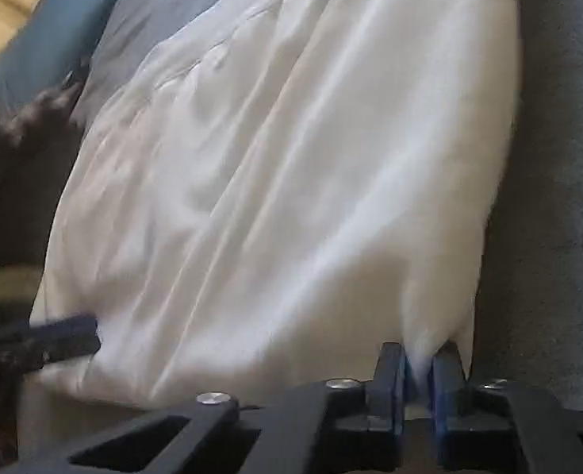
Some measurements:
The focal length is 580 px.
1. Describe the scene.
A piece of white cloth with soft folds lies across a dark grey surface. Black gripper parts show along the bottom edge, where the cloth is bunched near the fingers. Another dark, blurry object reaches in from the left, and there is a bluish area in the top left corner.
2. What's the distance to the point at (27, 43) from the camera position? (Unit: cm) Reply in plain English.
Maybe 107 centimetres.
3. Could you estimate how far the spot at (186, 94) is from the camera? (Unit: cm) Reply in plain English.
Estimated at 38 centimetres.
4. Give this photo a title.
Gripper at the Edge of White Fabric
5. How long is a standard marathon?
A standard marathon is 42.195 kilometres, or about 26.2 miles.
6. How far into the scene is the spot at (181, 294), counting from the camera? (Unit: cm) Reply in plain English.
Estimated at 25 centimetres.
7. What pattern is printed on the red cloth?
The cloth is white rather than red, and it looks plain with no visible print.
